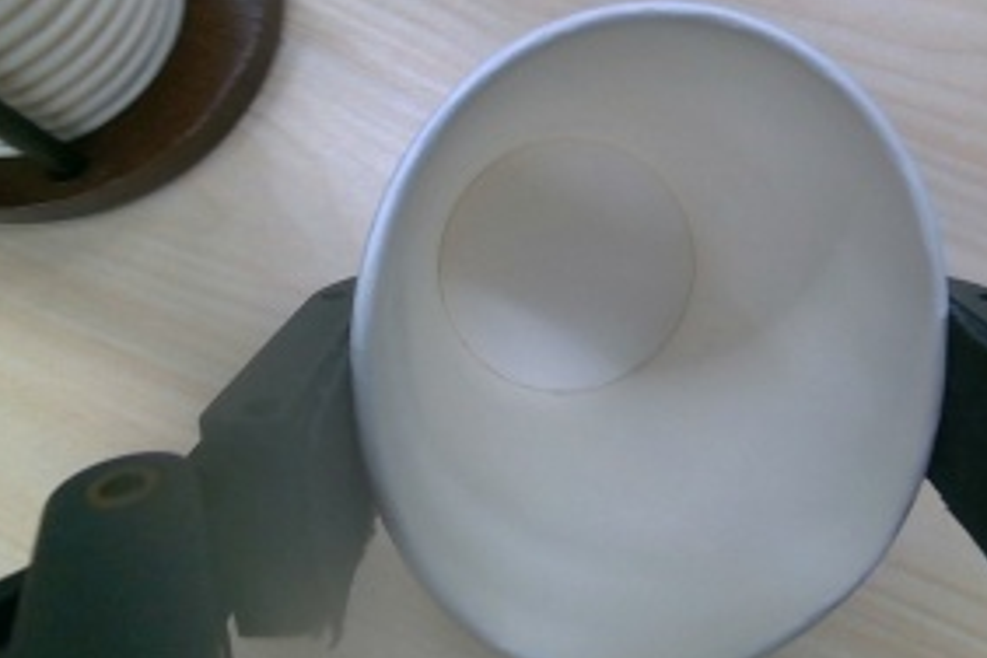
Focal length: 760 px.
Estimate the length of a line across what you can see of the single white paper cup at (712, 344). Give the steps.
Actual span ≈ 6.6 cm
Opposite edges: (355, 344), (943, 344)
Apparent span = 943 - 355 = 588 px
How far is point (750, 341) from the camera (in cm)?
12.6
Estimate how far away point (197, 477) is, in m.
0.065
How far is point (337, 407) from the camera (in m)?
0.074
